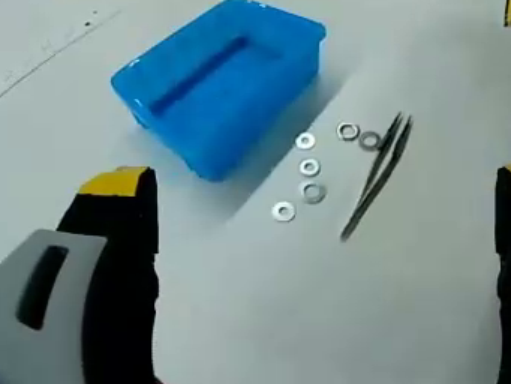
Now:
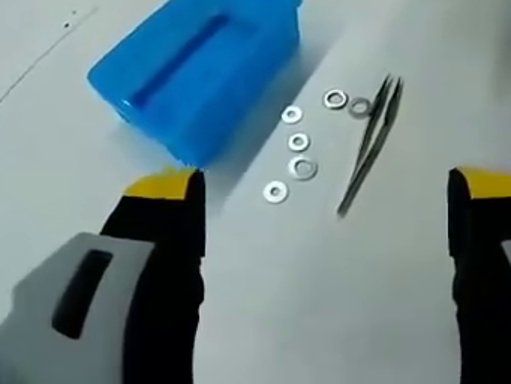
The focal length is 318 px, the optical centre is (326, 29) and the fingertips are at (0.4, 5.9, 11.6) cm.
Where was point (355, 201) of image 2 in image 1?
[359, 226]
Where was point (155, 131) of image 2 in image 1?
[173, 140]
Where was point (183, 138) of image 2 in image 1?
[200, 151]
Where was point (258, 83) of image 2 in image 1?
[276, 107]
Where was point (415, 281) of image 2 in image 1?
[417, 302]
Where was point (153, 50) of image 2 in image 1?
[176, 62]
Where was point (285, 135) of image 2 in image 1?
[297, 160]
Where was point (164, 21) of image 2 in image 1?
[189, 37]
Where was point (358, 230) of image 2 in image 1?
[362, 252]
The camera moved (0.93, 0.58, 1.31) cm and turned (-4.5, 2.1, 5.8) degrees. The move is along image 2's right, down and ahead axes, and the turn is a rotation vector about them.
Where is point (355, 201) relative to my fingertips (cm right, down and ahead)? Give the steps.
In image 1: (359, 226)
Lens distortion: too large to triangulate
Depth by eye ~ 18.1 cm
Right of the camera ~ 1.9 cm
Down from the camera ~ 11.0 cm
From the fingertips = (right, down, depth) - fingertips = (1.9, 11.0, 18.1) - (0.4, 5.9, 11.6) = (1.5, 5.1, 6.5) cm
Would closing now pinch that exact spot? no
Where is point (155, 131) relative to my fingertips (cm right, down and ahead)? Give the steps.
In image 1: (173, 140)
Lens distortion: too large to triangulate
Depth by eye ~ 16.6 cm
Right of the camera ~ -10.4 cm
Down from the camera ~ 6.2 cm
From the fingertips = (right, down, depth) - fingertips = (-10.4, 6.2, 16.6) - (0.4, 5.9, 11.6) = (-10.8, 0.3, 5.0) cm
Would closing now pinch that exact spot? no
